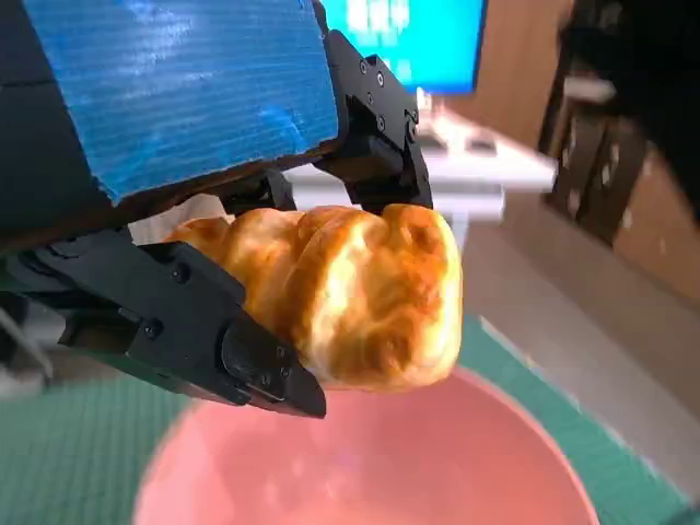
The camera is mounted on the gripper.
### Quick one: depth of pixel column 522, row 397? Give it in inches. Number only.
15.2

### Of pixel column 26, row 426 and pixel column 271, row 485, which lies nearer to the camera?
pixel column 271, row 485

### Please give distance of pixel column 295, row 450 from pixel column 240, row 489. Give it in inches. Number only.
1.7

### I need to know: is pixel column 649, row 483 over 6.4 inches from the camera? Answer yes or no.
Yes

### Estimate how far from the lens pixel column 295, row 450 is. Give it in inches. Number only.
10.2

